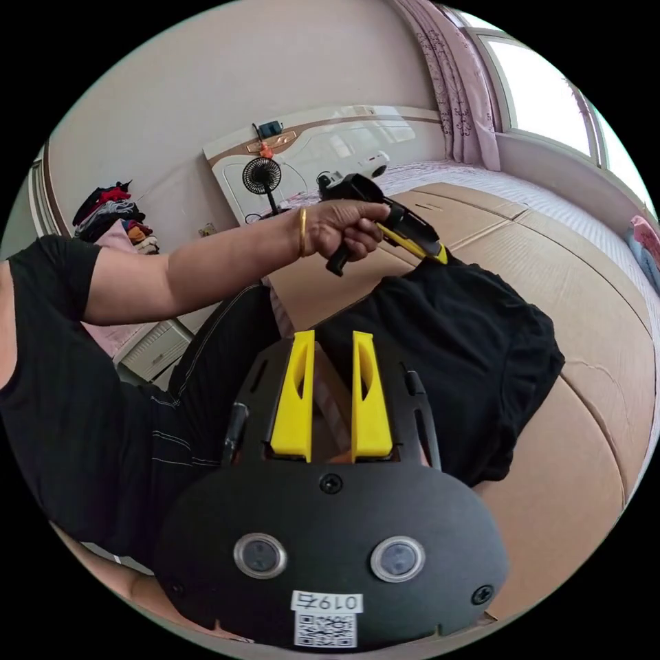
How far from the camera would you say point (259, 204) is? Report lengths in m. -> About 1.048 meters
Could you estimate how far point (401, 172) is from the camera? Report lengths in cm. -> About 111.0 centimeters
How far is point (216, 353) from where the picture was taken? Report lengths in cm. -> About 38.3 centimeters
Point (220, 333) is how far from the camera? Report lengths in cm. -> About 40.3 centimeters
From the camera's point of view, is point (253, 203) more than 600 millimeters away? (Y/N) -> Y
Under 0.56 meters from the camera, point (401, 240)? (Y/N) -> Y
